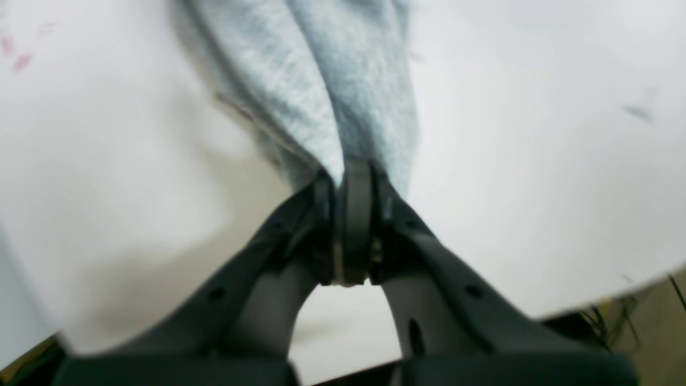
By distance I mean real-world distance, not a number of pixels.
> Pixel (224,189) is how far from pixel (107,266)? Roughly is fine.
approx. 0.15 m
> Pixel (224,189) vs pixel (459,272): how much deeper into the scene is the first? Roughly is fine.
approx. 0.15 m
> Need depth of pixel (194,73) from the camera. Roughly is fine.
approx. 0.20 m
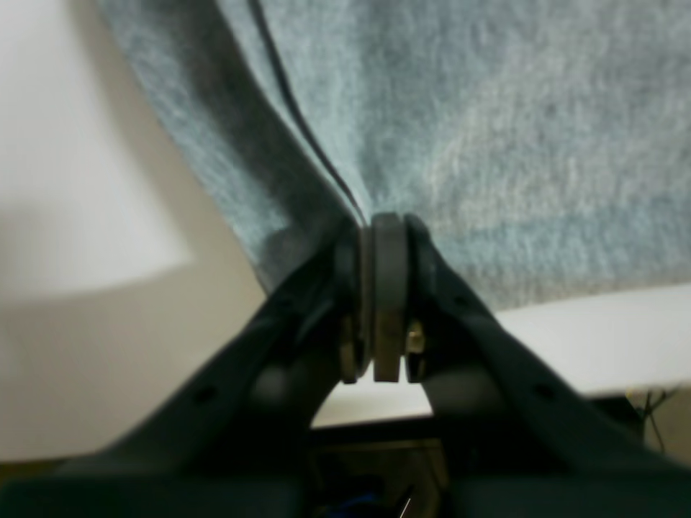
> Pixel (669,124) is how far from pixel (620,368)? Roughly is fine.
approx. 0.08 m
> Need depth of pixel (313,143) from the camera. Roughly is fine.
approx. 0.11 m
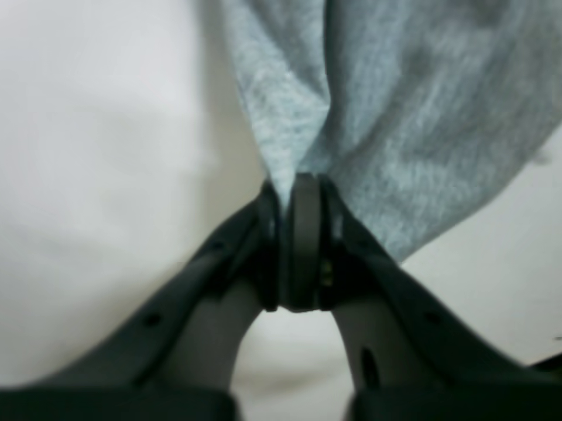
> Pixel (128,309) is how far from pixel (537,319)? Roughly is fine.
approx. 0.25 m
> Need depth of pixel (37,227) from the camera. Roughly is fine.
approx. 0.24 m
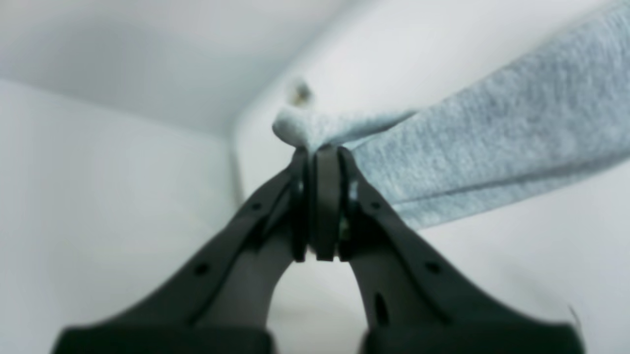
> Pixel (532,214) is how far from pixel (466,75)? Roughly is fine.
approx. 0.18 m
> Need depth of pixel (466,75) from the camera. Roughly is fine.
approx. 0.33 m
